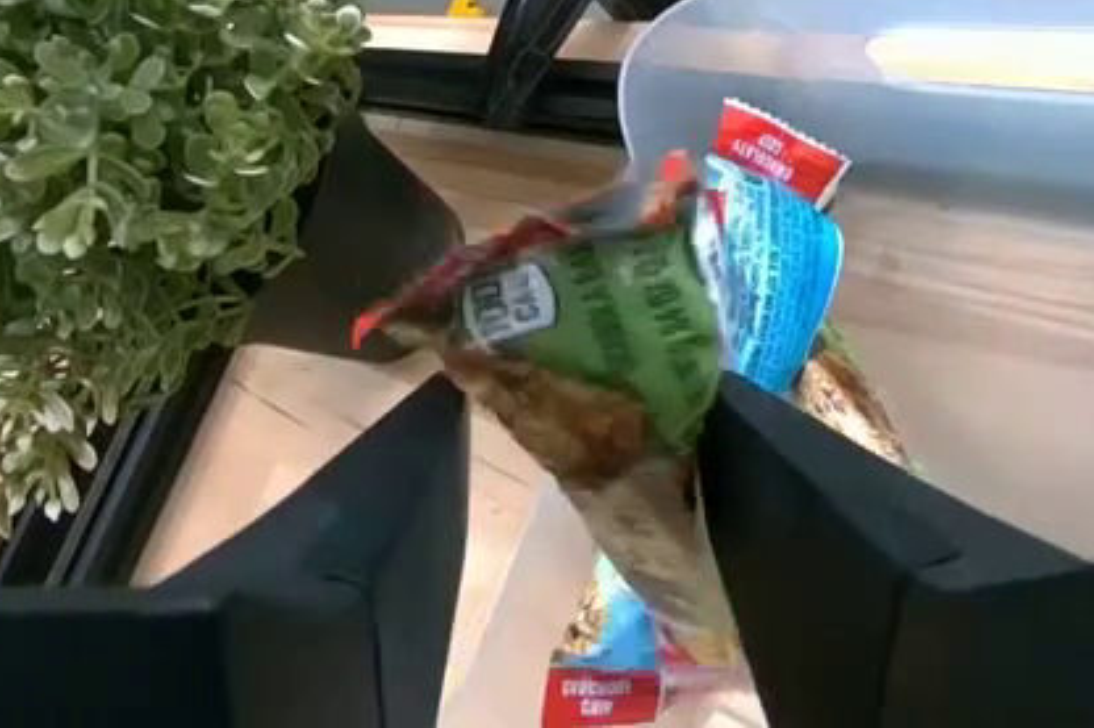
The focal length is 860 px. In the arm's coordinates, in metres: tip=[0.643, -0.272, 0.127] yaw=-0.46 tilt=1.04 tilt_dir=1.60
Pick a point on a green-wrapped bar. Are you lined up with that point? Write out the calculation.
Green-wrapped bar: at (606, 345)
Where the gripper would land if lowered vertically: (577, 403)
Offset right in the image ≈ 0.015 m
Offset up in the image ≈ -0.001 m
Image right, in the arm's axes = (cos(yaw), sin(yaw)) = (cos(-0.46), sin(-0.46)) = (0.896, -0.444)
Image up, in the arm's axes = (-sin(yaw), cos(yaw)) = (0.444, 0.896)
Move = offset right × image right + offset up × image up = 0.015 × (0.896, -0.444) + (-0.001) × (0.444, 0.896) = (0.013, -0.008) m
New position = tip + move = (0.643, -0.272) + (0.013, -0.008) = (0.656, -0.280) m
Distance to move = √(0.013² + (-0.008)²) = 0.015 m
Lined up (within 0.02 m)? 0.015 < 0.02, so yes
